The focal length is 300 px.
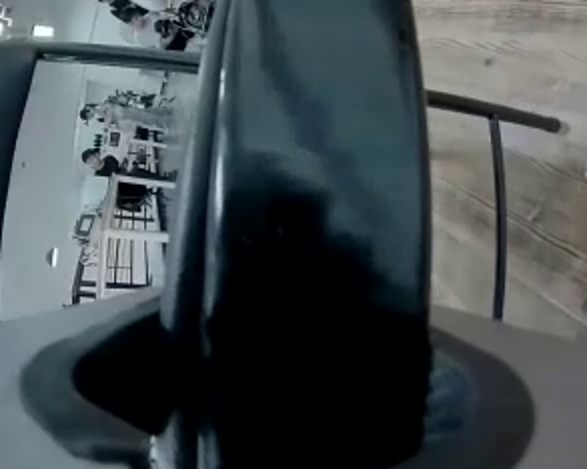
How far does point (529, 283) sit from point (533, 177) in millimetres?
186

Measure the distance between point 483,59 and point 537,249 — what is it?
38.7 cm

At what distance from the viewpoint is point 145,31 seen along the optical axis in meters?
2.72

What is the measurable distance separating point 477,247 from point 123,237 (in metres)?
2.62

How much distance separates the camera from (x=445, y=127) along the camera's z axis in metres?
0.61

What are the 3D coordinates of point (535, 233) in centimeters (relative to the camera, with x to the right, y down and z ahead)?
(42.2, 2.3, 46.8)

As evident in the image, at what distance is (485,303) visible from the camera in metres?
0.56

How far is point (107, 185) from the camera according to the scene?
2.96 m

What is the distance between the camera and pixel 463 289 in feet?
1.98

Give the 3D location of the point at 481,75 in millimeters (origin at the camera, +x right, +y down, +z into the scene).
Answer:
(400, -302, 511)

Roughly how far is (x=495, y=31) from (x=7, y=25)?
577.0 cm

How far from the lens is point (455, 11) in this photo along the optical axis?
0.53 meters

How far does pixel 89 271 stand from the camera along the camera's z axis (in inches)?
118.80

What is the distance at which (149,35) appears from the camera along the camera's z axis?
275.6 cm

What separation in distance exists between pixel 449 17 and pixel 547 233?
51.7 cm

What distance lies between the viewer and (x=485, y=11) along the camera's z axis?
46.7cm

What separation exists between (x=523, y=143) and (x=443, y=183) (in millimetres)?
191

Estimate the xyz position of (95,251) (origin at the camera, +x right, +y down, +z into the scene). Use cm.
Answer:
(-184.0, 25.0, 258.6)
